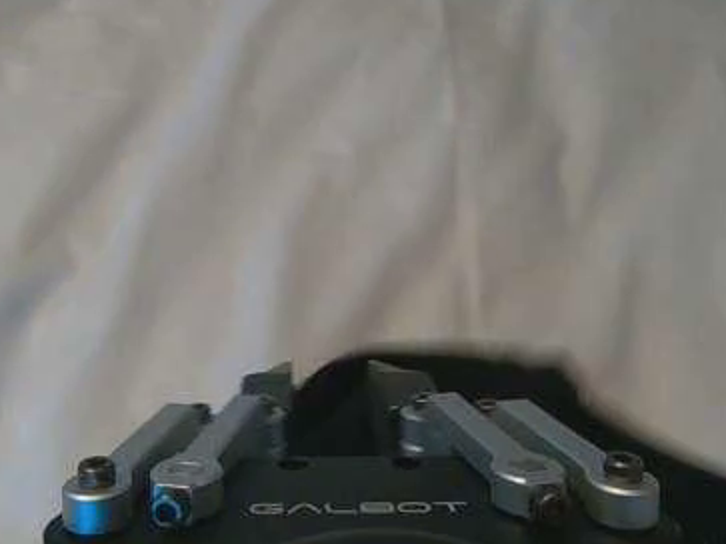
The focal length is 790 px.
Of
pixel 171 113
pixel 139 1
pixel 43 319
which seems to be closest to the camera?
pixel 43 319

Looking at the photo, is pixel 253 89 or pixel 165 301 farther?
pixel 253 89

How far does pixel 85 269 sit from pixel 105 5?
30.2 cm

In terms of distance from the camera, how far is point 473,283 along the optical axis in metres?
0.426

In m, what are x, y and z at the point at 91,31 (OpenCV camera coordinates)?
(-0.201, -0.178, 0.555)

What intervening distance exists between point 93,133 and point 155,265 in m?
0.121

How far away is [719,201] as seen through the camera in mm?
538

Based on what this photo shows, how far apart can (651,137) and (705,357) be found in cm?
21.2

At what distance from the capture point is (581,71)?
641mm

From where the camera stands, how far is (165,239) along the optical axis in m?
0.406

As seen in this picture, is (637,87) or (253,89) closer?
(253,89)

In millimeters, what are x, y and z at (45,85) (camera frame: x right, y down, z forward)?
(-207, -122, 489)

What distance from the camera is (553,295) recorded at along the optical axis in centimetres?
43.7

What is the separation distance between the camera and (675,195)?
535 millimetres

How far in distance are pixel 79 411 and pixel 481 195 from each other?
267 mm

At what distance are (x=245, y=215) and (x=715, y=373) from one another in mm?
257

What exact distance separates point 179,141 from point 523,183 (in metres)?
0.216

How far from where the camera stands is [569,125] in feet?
1.889

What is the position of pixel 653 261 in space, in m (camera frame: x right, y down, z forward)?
(0.169, -0.007, 0.479)

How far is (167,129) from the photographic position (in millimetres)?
476

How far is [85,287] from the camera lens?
37.2 centimetres

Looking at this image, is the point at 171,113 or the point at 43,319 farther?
the point at 171,113

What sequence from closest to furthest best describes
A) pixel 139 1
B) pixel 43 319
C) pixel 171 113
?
pixel 43 319 → pixel 171 113 → pixel 139 1
